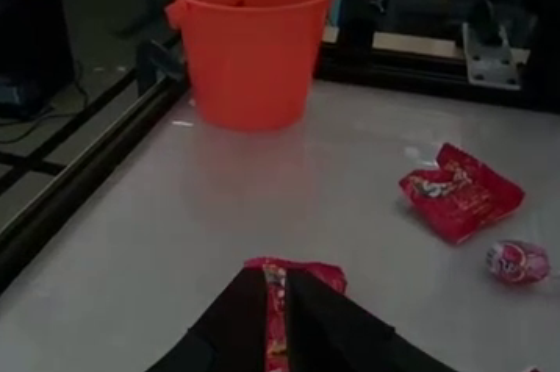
For the arm to point straight at the small orange bucket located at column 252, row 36, its up/down shift in the gripper's own frame is 1.8 inches up.
Counting only the direction the gripper points, the small orange bucket is ahead of the jaw tips by 13.1 inches.
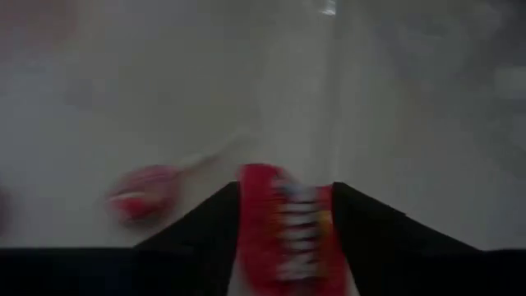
For the arm to point straight at the red packet located at column 287, row 230, its up/down shift in the gripper's own frame is 0.7 inches down.
